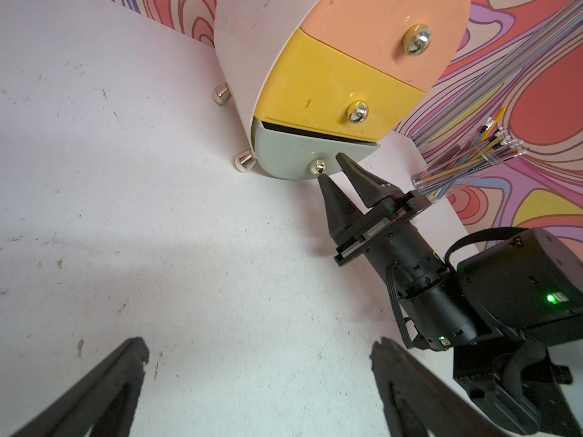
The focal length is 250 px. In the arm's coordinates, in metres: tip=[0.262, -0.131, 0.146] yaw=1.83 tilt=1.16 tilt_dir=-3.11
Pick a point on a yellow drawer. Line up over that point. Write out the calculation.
Yellow drawer: at (323, 94)
Where the gripper would land: (177, 380)
Gap right in the image ≈ 0.064 m
Gap up in the image ≈ 0.212 m
Image right, in the arm's axes = (cos(yaw), sin(yaw)) = (cos(1.83), sin(1.83)) = (-0.256, 0.967)
Image up, in the arm's axes = (-sin(yaw), cos(yaw)) = (-0.967, -0.256)
Move = gap right · image right + gap up · image up = 0.064 · (-0.256, 0.967) + 0.212 · (-0.967, -0.256) = (-0.221, 0.008) m
Target = tip + move = (0.262, -0.131) + (-0.221, 0.008) = (0.041, -0.123) m
Distance to move = √((-0.221)² + 0.008²) = 0.221 m
Lined up already (within 0.02 m)? 0.221 ≥ 0.02, so no
